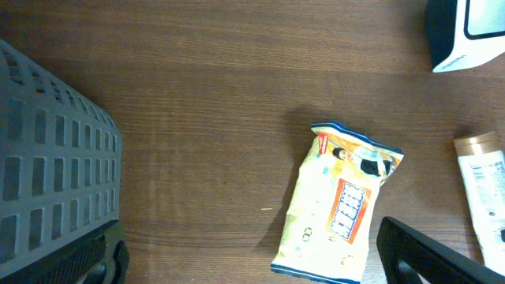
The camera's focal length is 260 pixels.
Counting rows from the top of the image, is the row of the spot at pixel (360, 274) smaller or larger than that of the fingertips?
larger
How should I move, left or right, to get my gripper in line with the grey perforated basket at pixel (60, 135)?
left
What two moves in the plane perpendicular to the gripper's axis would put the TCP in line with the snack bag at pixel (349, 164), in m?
right 0.127 meters, then down 0.102 meters
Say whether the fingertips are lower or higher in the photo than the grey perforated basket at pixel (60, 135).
lower
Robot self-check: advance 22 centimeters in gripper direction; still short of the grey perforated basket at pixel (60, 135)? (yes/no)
no
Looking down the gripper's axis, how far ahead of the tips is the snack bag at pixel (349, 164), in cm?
22.0 centimeters
